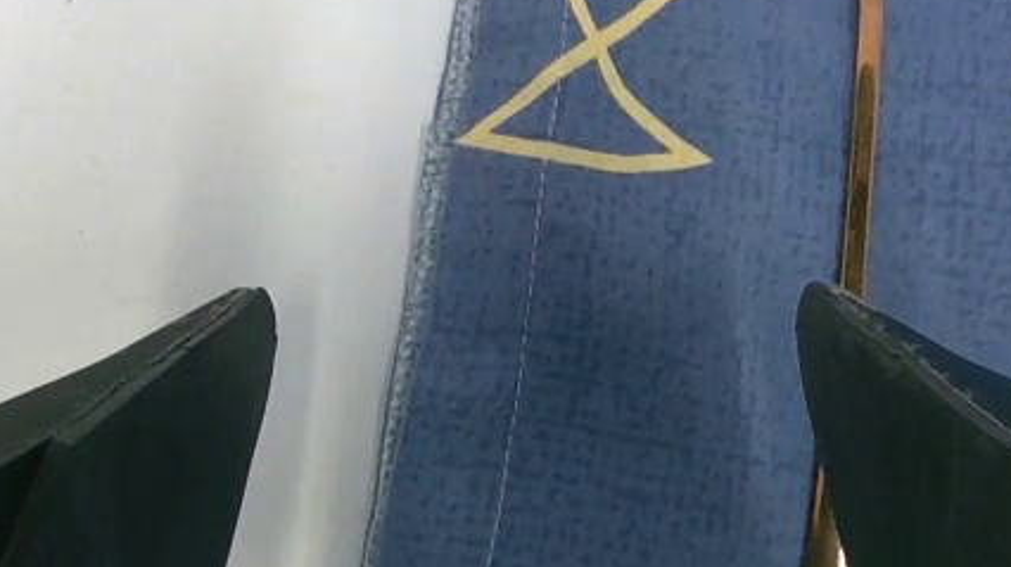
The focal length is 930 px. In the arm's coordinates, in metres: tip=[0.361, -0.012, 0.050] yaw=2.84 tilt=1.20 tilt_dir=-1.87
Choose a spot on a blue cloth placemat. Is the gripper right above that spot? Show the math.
Blue cloth placemat: at (701, 406)
Going straight down, the gripper lands at: (535, 343)
Offset right in the picture ≈ 0.031 m
Offset up in the picture ≈ -0.011 m
Picture right, in the arm's axes = (cos(yaw), sin(yaw)) = (cos(2.84), sin(2.84)) = (-0.955, 0.297)
Picture up, in the arm's axes = (-sin(yaw), cos(yaw)) = (-0.297, -0.955)
Move = offset right · picture right + offset up · picture up = 0.031 · (-0.955, 0.297) + (-0.011) · (-0.297, -0.955) = (-0.026, 0.020) m
New position = tip + move = (0.361, -0.012) + (-0.026, 0.020) = (0.335, 0.008) m
Distance to move = √((-0.026)² + 0.020²) = 0.033 m
Lined up (within 0.02 m)? 0.033 ≥ 0.02, so no
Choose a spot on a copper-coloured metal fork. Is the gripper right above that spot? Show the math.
Copper-coloured metal fork: at (862, 51)
Going straight down, the gripper lands at: (535, 343)
Offset right in the picture ≈ 0.067 m
Offset up in the picture ≈ 0.058 m
Picture right, in the arm's axes = (cos(yaw), sin(yaw)) = (cos(2.84), sin(2.84)) = (-0.955, 0.297)
Picture up, in the arm's axes = (-sin(yaw), cos(yaw)) = (-0.297, -0.955)
Move = offset right · picture right + offset up · picture up = 0.067 · (-0.955, 0.297) + 0.058 · (-0.297, -0.955) = (-0.081, -0.035) m
New position = tip + move = (0.361, -0.012) + (-0.081, -0.035) = (0.280, -0.047) m
Distance to move = √((-0.081)² + (-0.035)²) = 0.088 m
Lined up (within 0.02 m)? 0.088 ≥ 0.02, so no
